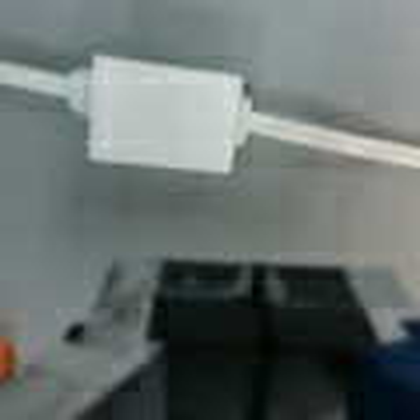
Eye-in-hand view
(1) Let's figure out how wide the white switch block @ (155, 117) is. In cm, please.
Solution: ~2.9 centimeters.
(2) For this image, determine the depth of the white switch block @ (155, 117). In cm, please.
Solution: ~15.8 centimeters.
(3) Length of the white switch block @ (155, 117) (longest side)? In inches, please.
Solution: ~1.7 inches.
